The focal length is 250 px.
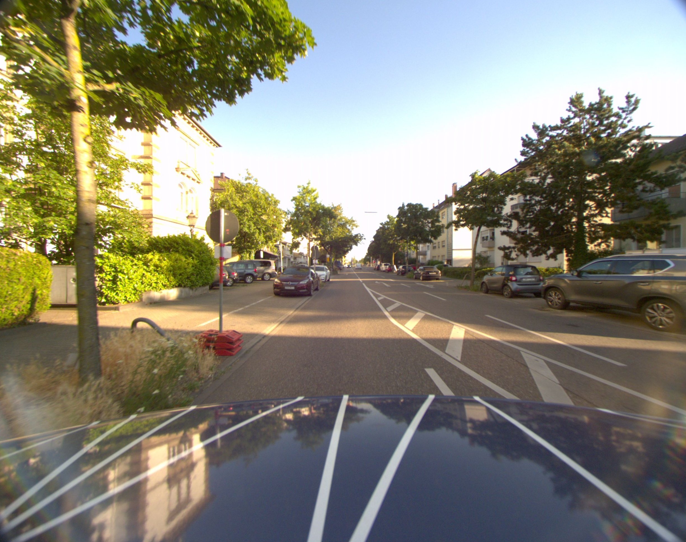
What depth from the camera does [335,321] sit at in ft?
24.4

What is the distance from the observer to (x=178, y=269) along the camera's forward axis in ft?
33.4

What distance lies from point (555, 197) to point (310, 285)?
16266 millimetres

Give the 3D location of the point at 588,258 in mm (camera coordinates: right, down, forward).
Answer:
(15870, -838, 16191)

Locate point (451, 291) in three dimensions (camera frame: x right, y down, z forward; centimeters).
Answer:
(646, 123, 1500)

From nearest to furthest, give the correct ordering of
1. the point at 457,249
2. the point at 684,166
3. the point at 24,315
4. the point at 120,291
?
the point at 24,315 → the point at 120,291 → the point at 684,166 → the point at 457,249

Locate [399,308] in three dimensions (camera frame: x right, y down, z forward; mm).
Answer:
(2005, 1336, 9000)

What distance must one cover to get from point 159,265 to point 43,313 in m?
4.16

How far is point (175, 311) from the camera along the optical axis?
8602 millimetres

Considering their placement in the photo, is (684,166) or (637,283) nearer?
(637,283)

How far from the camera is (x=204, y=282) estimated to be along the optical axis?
39.0 ft

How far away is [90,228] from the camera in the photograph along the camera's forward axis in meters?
7.35

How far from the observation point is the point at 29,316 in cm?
543

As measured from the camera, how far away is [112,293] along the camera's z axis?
7843 mm

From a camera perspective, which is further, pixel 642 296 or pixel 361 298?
pixel 361 298

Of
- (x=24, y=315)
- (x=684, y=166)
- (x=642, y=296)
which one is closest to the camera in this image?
(x=24, y=315)

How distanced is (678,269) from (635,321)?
2.51 m

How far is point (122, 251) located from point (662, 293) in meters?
18.0

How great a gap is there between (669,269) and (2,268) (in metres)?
14.0

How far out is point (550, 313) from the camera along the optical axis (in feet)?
28.3

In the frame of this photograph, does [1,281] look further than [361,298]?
No

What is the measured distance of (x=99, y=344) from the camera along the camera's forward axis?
5.24 meters

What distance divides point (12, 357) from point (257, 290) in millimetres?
10829
